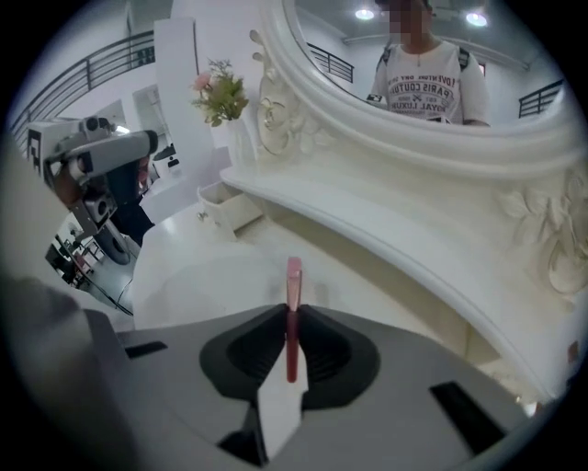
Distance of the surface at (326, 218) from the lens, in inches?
About 5.2 inches.
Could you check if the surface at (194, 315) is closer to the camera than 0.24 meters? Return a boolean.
True
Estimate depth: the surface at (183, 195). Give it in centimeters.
About 78.1 centimeters.
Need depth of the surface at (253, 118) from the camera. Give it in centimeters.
About 33.2 centimeters.
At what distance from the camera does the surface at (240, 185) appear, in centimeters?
About 22.4 centimeters.
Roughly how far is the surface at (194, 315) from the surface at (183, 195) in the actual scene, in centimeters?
About 97.5 centimeters.
